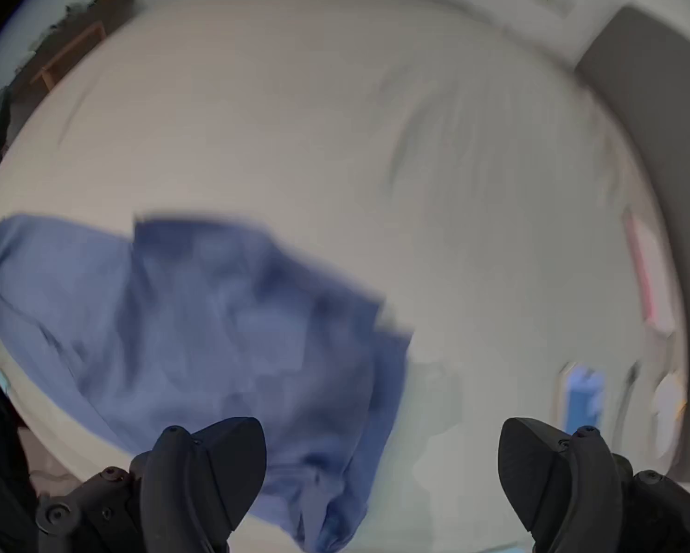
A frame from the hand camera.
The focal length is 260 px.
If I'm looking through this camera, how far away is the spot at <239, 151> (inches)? 9.2
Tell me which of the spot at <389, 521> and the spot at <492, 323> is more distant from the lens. spot at <492, 323>
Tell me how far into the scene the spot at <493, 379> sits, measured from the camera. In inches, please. 7.2
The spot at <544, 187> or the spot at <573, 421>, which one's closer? spot at <573, 421>
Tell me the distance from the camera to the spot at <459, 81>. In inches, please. 12.8
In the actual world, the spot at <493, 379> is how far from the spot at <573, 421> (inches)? 4.9
